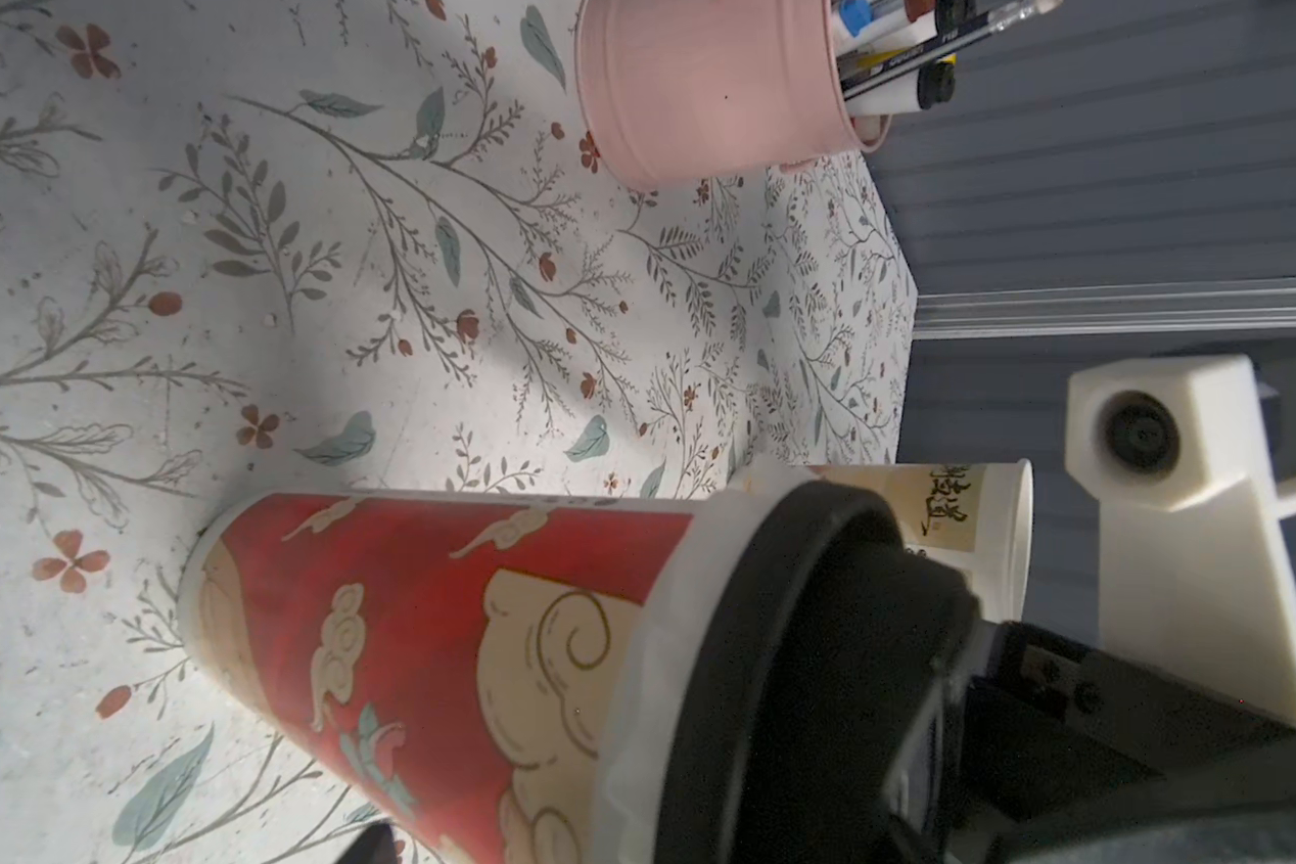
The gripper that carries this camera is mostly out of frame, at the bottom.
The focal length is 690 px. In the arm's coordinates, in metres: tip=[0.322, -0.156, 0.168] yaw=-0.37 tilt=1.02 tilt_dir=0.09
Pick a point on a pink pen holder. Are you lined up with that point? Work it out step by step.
Pink pen holder: pixel (711, 94)
Going straight down, the gripper lands at: (624, 853)
Gap right in the picture: about 0.186 m
Gap up in the picture: about 0.176 m
Picture right, in the arm's axes = (cos(yaw), sin(yaw)) = (cos(-0.37), sin(-0.37)) = (0.932, -0.362)
Picture up, in the arm's axes = (-sin(yaw), cos(yaw)) = (0.362, 0.932)
Move = gap right * picture right + gap up * picture up = 0.186 * (0.932, -0.362) + 0.176 * (0.362, 0.932) = (0.237, 0.097) m
New position = tip + move = (0.322, -0.156) + (0.237, 0.097) = (0.559, -0.059) m
Distance to move = sqrt(0.237^2 + 0.097^2) = 0.256 m
Lined up (within 0.02 m)? 0.256 >= 0.02, so no
